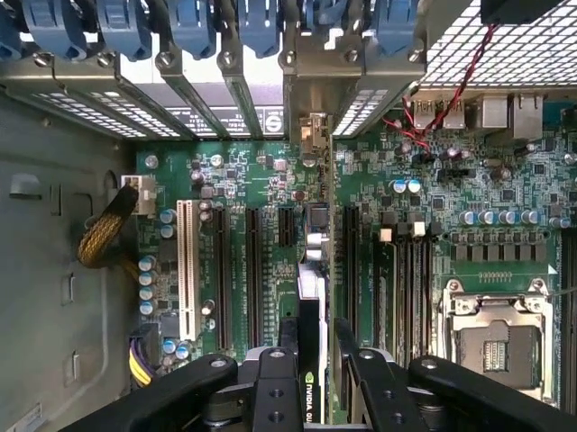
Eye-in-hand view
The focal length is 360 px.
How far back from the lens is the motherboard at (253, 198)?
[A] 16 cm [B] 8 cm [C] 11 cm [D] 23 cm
D

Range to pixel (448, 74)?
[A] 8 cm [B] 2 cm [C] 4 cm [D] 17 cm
D

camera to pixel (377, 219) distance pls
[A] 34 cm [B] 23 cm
B

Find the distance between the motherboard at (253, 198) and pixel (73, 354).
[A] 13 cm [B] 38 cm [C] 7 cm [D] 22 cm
A

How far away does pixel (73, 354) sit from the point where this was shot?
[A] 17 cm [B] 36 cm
A

